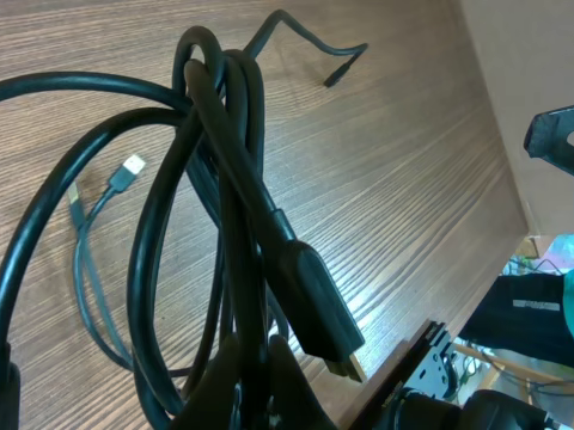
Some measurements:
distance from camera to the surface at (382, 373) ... 50cm
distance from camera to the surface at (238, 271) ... 8cm
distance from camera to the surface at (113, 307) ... 30cm
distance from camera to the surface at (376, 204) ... 52cm
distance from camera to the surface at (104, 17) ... 31cm
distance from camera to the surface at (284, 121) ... 43cm
